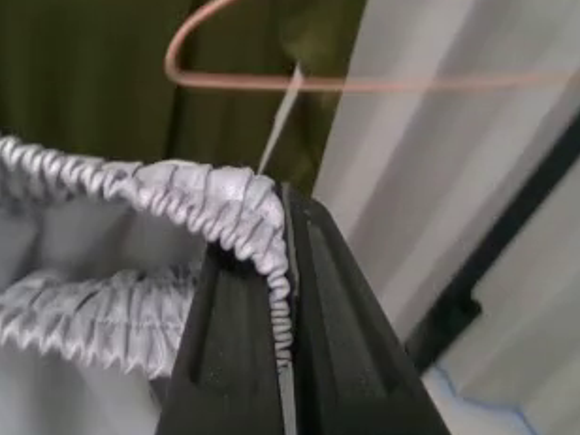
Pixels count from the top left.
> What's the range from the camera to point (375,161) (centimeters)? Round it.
about 115 cm
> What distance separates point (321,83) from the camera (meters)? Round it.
about 0.63 m
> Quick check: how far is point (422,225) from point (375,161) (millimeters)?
about 164 mm
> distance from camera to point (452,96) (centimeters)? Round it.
about 106 cm
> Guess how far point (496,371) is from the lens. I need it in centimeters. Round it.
about 135 cm
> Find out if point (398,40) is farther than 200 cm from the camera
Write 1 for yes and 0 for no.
0
